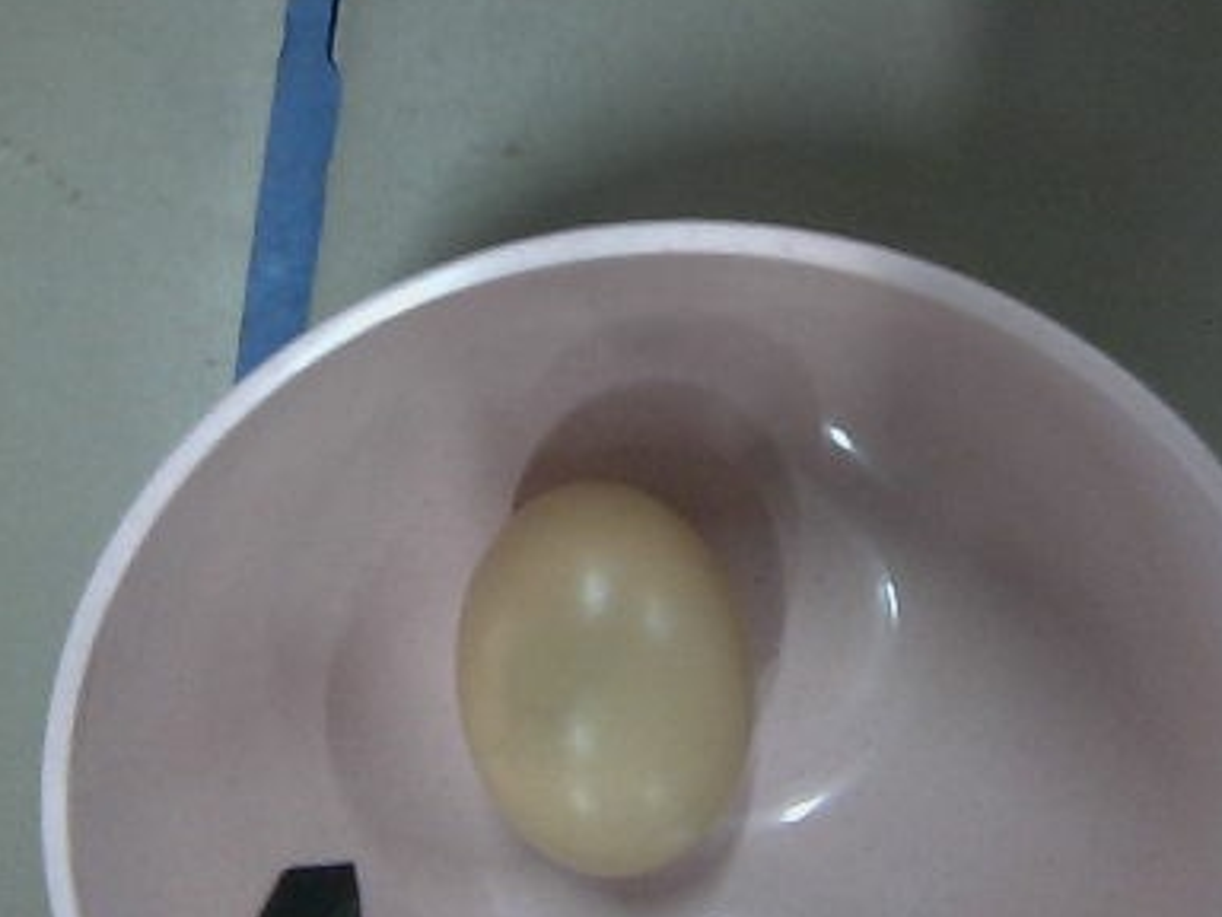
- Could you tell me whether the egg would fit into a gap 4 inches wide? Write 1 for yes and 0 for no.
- 1
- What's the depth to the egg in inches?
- Roughly 7.9 inches.
